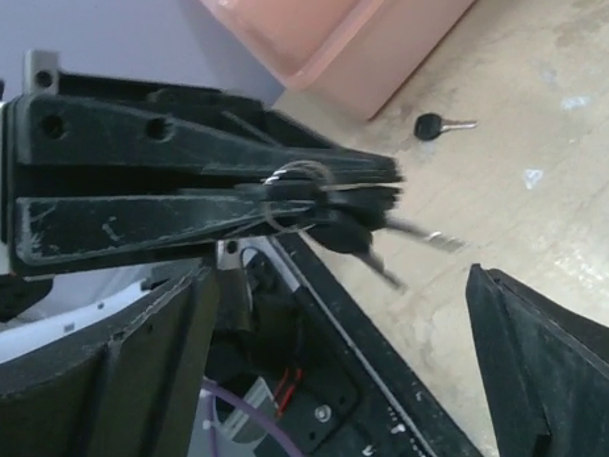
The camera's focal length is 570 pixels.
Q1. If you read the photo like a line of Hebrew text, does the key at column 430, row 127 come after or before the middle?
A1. Before.

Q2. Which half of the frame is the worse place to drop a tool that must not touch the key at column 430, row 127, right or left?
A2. Right.

